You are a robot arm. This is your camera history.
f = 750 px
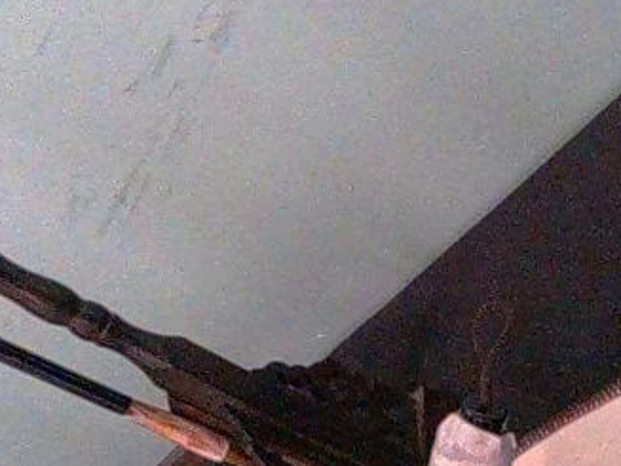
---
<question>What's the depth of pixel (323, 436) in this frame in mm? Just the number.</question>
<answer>271</answer>
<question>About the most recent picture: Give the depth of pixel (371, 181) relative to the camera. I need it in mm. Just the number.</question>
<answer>397</answer>
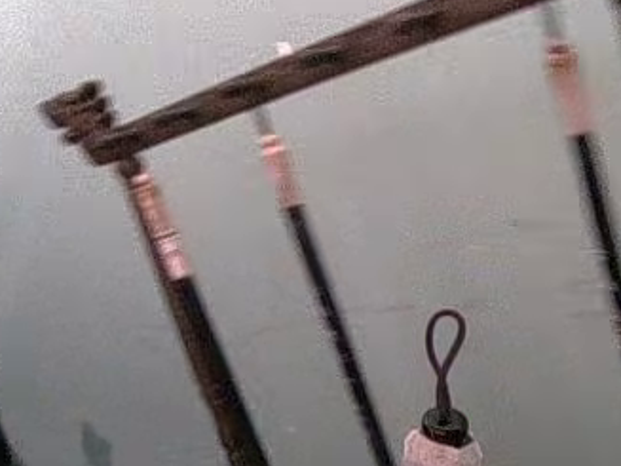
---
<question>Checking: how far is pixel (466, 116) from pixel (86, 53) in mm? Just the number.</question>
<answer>324</answer>
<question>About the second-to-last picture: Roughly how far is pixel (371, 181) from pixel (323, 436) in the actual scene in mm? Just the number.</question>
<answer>164</answer>
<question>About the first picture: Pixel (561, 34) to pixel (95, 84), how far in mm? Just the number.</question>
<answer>221</answer>
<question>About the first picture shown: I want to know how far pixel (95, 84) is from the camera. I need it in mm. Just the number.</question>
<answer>379</answer>
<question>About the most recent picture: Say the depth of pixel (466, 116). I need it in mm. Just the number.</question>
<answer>419</answer>
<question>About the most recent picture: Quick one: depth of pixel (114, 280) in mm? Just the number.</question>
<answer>701</answer>
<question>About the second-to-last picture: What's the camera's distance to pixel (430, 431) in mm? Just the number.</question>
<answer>307</answer>
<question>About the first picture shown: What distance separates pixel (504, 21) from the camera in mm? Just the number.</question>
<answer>336</answer>
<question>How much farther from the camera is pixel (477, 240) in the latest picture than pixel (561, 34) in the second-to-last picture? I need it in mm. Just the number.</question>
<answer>107</answer>
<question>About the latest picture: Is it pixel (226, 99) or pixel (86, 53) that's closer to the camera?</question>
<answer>pixel (226, 99)</answer>
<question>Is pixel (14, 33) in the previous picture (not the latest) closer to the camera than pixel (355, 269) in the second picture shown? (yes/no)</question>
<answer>Yes</answer>
